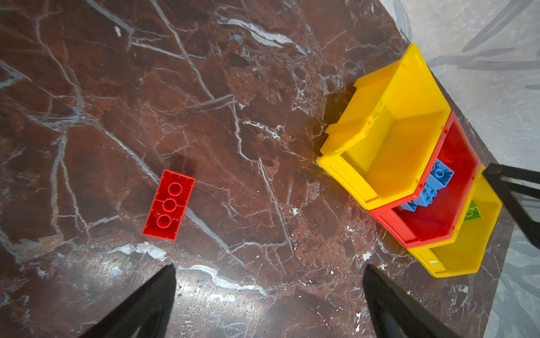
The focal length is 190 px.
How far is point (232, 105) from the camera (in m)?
0.236
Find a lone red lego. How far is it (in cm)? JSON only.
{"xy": [169, 203], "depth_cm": 19.7}
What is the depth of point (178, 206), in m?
0.200
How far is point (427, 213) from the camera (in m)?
0.334
